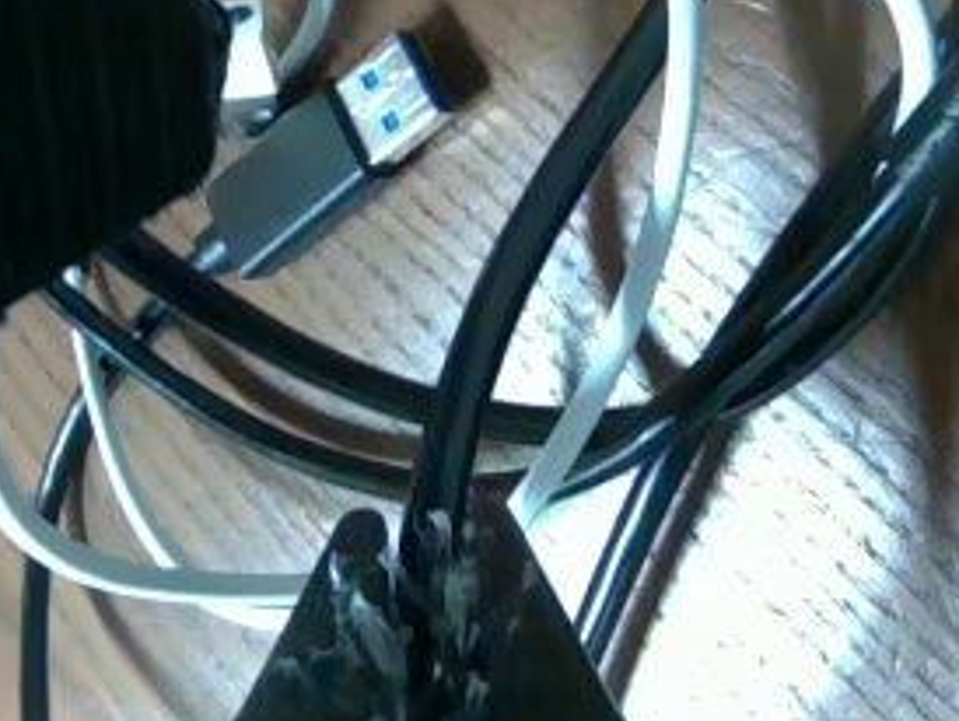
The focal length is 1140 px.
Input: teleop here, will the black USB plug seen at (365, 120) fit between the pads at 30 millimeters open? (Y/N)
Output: Y
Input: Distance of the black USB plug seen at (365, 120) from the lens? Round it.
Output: I'd estimate 0.14 meters.
